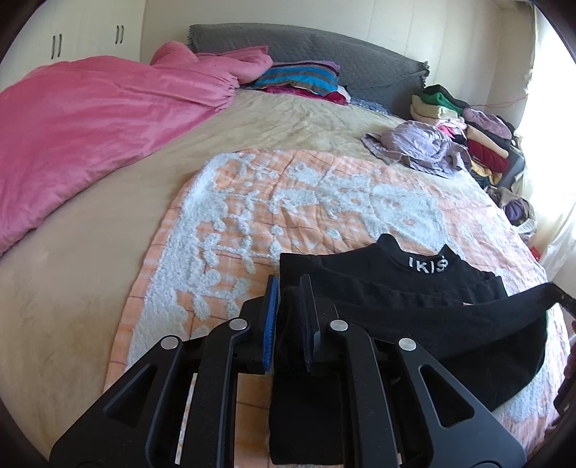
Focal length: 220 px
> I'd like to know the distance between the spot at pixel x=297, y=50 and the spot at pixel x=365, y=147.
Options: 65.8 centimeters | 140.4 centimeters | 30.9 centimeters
140.4 centimeters
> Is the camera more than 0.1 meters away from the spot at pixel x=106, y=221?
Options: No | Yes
Yes
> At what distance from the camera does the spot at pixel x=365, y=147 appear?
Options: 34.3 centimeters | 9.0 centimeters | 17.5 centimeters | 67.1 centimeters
67.1 centimeters
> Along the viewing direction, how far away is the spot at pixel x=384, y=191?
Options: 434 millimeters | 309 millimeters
434 millimeters
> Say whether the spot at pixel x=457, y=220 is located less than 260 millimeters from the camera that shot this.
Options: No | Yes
No
